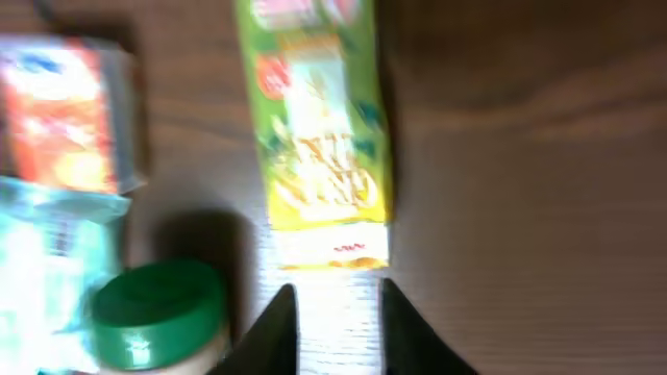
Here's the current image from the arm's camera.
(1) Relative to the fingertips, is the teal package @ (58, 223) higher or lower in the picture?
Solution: Higher
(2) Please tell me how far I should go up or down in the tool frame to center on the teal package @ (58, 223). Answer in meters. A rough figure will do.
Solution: Down by 0.03 m
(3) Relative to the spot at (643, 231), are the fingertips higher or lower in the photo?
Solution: Lower
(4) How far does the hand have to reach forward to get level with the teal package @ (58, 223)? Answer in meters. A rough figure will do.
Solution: 0.09 m
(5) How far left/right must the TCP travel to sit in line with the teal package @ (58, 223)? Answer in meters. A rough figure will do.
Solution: Left by 0.16 m
